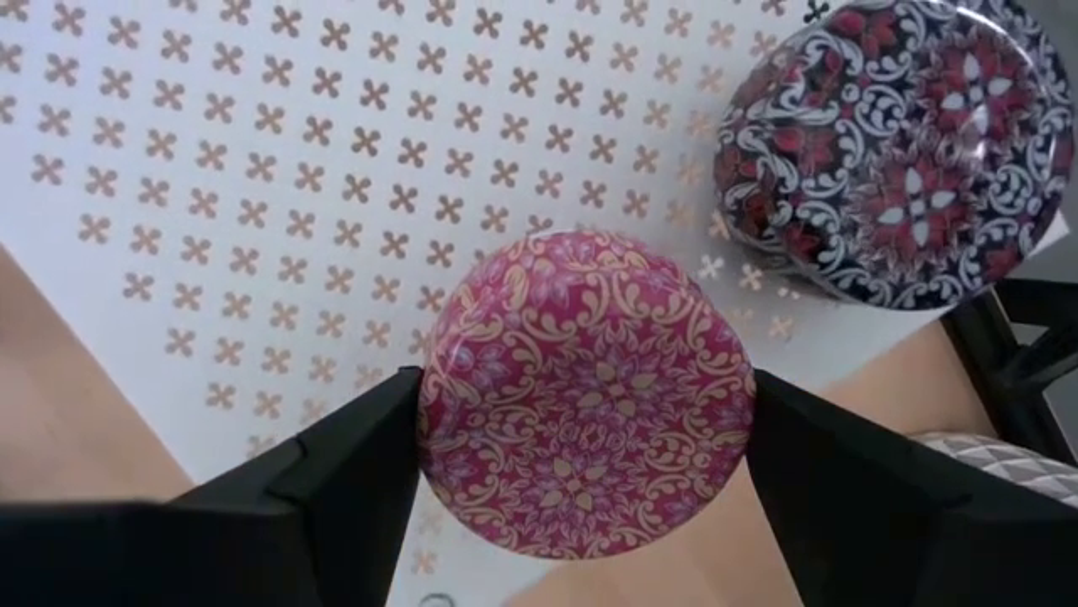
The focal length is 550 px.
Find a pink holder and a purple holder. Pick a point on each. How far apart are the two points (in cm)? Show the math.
Pink holder: pixel (585, 392), depth: about 8.6 cm
Purple holder: pixel (893, 144), depth: about 9.7 cm
Gap across the image: about 7.1 cm
Depth gap = 9.7 - 8.6 = 1.1 cm
Distance = sqrt(gap across the image^2 + depth gap^2) = sqrt(7.1^2 + 1.1^2) = 7.2 cm
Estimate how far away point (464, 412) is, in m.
0.085
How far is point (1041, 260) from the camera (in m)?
0.327
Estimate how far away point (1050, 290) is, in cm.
31.8
